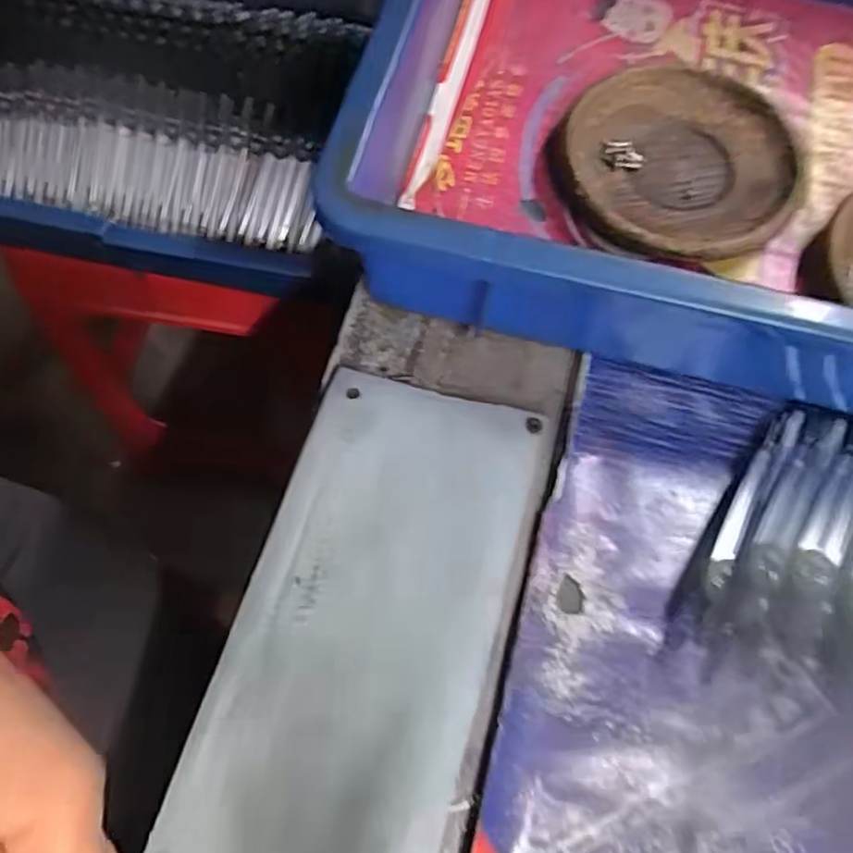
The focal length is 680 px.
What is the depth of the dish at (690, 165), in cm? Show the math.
Edges: (548, 163), (802, 163)
Actual size ≈ 12.4 cm
Size in pixels = 802 − 548 = 254 px
Distance from the camera = focal length × actual size / size in pixels = 680 × 12.4 / 254 = 33.2 cm
